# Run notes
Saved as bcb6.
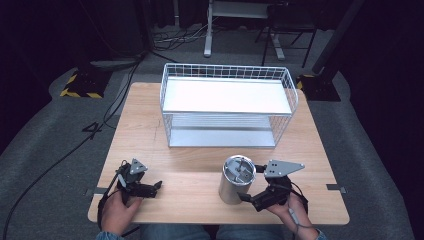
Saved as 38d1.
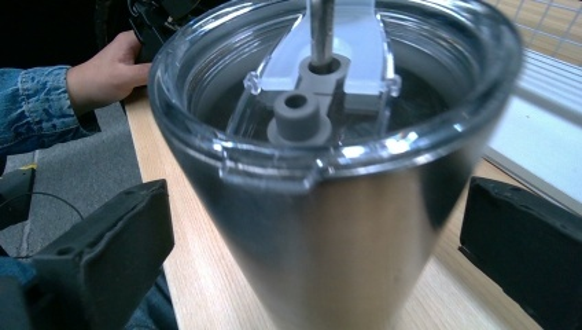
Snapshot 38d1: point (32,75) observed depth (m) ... 0.32
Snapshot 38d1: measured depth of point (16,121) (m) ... 0.32
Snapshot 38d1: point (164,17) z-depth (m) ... 0.31
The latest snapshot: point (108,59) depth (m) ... 0.34
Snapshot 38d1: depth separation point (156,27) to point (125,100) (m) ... 0.08
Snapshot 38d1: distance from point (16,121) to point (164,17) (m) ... 0.20
